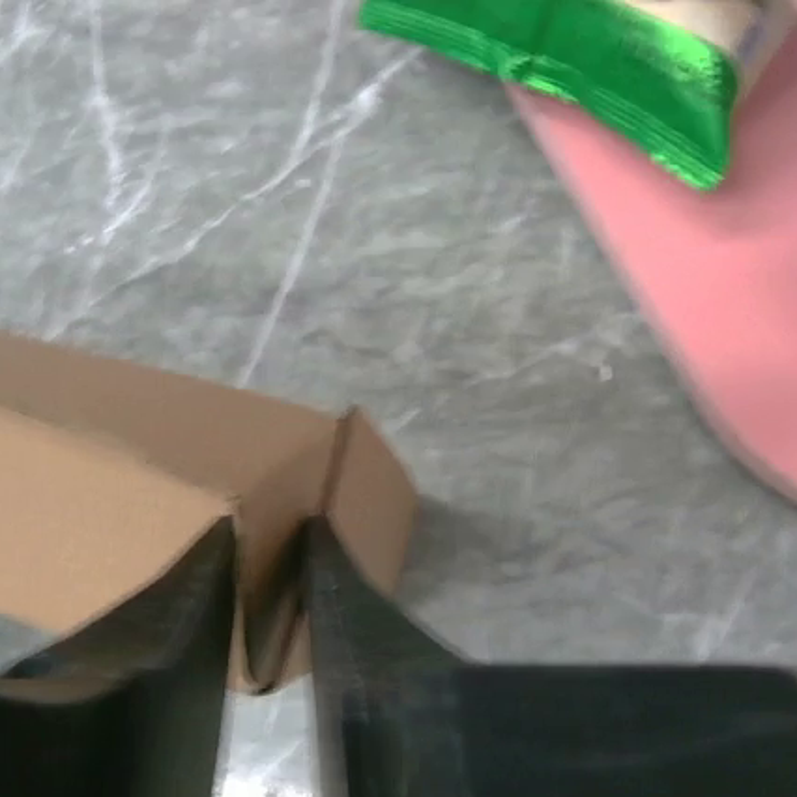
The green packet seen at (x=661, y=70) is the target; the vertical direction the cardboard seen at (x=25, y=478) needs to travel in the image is up.
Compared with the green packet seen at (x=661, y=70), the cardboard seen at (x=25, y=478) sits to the left in the photo.
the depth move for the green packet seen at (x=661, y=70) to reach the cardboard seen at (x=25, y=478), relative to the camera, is closer
